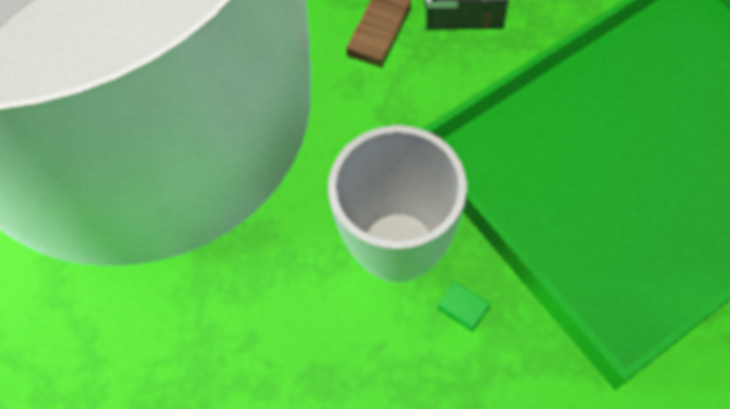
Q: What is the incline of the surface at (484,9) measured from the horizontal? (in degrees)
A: 88 deg.
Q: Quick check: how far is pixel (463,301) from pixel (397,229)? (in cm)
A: 6 cm.
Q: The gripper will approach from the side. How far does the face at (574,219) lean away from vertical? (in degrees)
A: 90 deg.
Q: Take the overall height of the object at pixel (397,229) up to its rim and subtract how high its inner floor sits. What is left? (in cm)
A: 8 cm.
